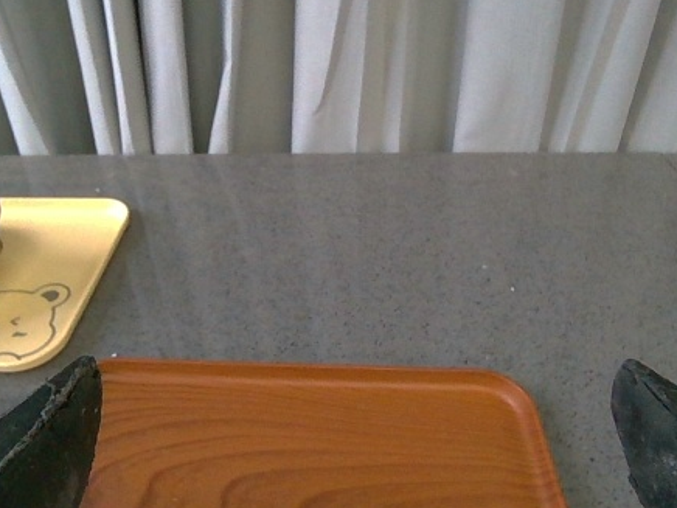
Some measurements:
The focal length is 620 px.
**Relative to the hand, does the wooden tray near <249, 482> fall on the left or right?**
left

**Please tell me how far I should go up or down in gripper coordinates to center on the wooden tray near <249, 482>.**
down: 0.226m

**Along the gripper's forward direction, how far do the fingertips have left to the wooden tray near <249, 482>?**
0.157m

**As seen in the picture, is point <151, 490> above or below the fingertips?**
below

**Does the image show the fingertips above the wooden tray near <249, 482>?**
yes

